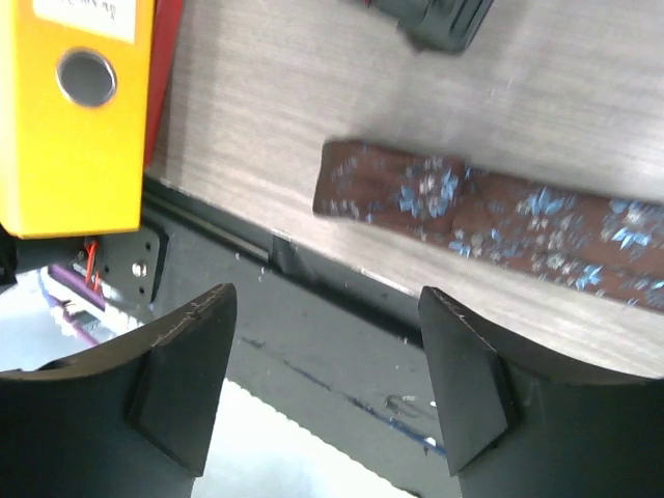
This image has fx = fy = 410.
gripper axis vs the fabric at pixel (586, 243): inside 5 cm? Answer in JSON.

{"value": false}

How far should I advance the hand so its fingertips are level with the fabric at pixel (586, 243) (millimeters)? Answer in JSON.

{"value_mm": 41}

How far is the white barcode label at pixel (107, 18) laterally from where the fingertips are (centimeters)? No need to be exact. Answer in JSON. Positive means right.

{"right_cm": -12}

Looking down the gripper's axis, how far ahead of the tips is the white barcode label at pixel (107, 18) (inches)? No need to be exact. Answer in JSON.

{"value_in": 6}

